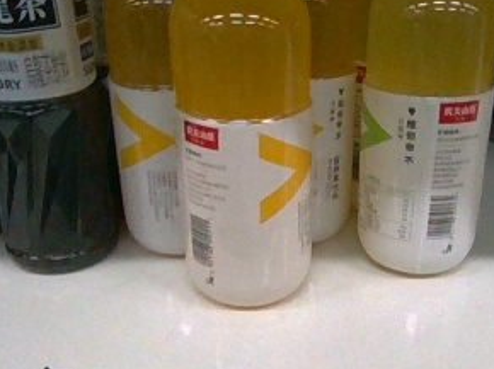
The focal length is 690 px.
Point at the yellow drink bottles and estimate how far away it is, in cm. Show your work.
Position in the image: (246, 99)
Edge pixels: (176, 105), (311, 103)
Apparent size = √((311 - 176)² + (105 - 103)²) = 135 px
Real size ≈ 6.0 cm
Distance = focal length · real size / apparent size = 690 · 6.0 / 135 = 30.7 cm
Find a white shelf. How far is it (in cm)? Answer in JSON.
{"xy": [302, 366], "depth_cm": 31.1}
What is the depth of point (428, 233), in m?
0.355
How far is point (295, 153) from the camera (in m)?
0.311
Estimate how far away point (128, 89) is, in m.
0.338
